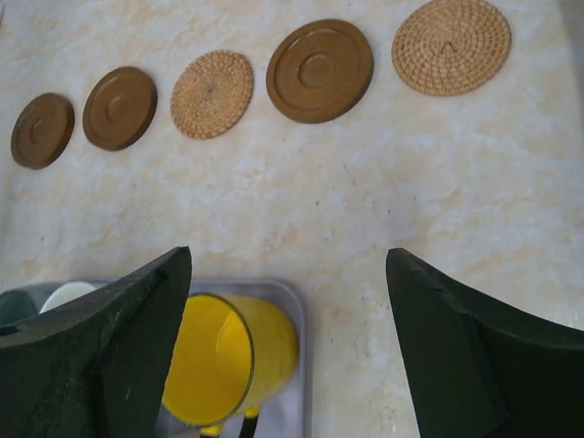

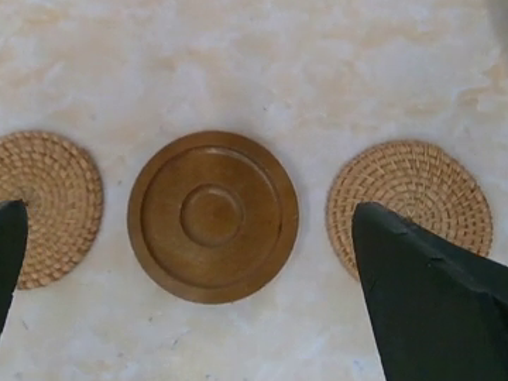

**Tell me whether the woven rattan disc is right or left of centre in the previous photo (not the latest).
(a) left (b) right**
(b)

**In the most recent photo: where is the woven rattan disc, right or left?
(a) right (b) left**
(b)

